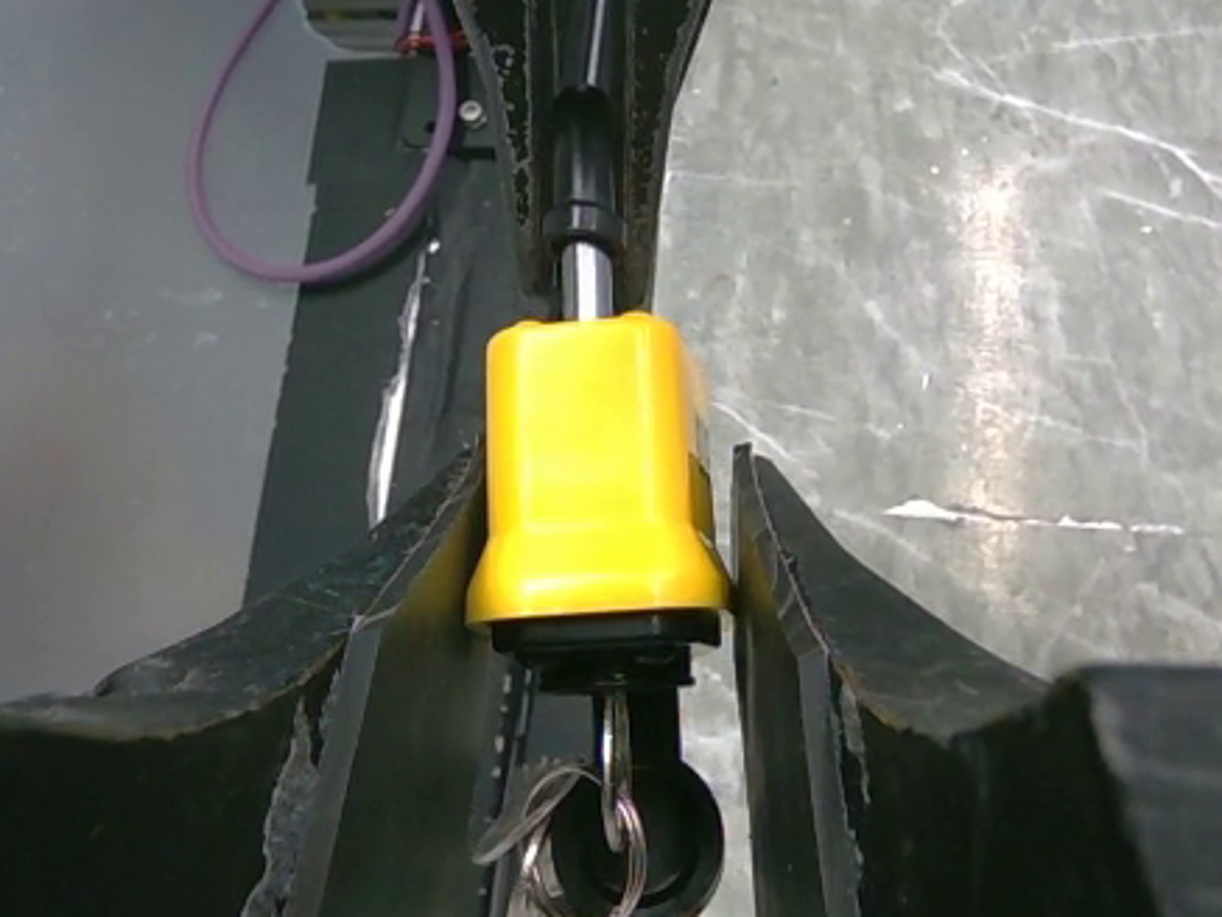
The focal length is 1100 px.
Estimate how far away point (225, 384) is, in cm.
48.3
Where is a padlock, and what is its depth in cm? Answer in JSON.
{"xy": [597, 459], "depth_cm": 12.0}
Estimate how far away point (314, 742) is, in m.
0.070
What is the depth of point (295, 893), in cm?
6.7
